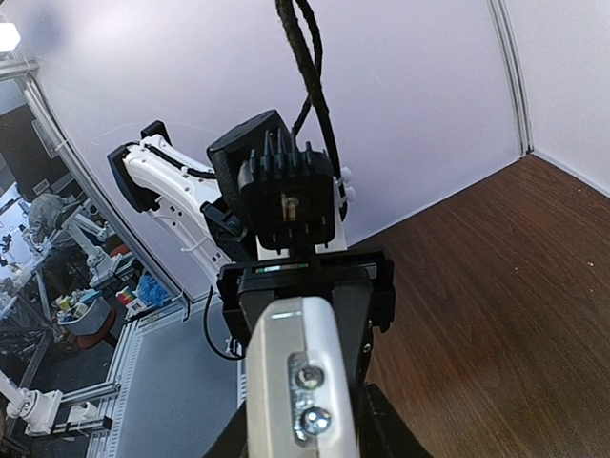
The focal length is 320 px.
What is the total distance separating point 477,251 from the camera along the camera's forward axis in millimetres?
554

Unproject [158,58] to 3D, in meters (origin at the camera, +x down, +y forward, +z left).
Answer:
(-0.329, 0.527, 0.295)

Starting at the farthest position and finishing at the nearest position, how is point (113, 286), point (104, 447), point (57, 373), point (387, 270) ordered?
point (57, 373) → point (113, 286) → point (104, 447) → point (387, 270)

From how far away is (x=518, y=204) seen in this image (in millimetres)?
590

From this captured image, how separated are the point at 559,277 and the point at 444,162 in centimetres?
40.0

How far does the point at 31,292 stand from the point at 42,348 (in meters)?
0.618

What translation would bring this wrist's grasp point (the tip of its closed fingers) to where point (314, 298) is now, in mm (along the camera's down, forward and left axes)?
(-39, -20, 1)

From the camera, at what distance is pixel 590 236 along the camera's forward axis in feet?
1.432

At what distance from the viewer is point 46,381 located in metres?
2.221

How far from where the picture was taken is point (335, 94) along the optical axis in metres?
0.614

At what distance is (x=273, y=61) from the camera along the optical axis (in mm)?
569

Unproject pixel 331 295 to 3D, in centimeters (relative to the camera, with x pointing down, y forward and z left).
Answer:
(3.5, 16.3, -1.1)

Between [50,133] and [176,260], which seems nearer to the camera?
[50,133]

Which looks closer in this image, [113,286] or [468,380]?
[468,380]

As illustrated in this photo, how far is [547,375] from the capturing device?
32.3 centimetres

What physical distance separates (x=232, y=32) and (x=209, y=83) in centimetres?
11.0

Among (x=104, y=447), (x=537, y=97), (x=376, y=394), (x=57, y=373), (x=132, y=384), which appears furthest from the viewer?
(x=57, y=373)

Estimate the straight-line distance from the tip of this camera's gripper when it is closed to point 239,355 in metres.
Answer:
0.565

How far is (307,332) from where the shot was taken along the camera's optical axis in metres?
0.061

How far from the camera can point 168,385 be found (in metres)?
0.613

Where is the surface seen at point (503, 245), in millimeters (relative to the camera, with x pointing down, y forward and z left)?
(35, 532, -364)

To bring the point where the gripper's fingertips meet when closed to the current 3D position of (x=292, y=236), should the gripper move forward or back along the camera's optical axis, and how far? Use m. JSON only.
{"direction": "forward", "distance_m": 0.057}

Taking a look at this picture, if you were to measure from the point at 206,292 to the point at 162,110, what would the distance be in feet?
1.559

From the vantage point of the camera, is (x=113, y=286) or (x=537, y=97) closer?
(x=537, y=97)

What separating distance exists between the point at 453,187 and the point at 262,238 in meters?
0.736

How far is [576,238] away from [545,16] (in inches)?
17.75

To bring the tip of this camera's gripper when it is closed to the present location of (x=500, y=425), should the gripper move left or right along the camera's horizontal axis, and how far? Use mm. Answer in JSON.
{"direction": "right", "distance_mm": 243}
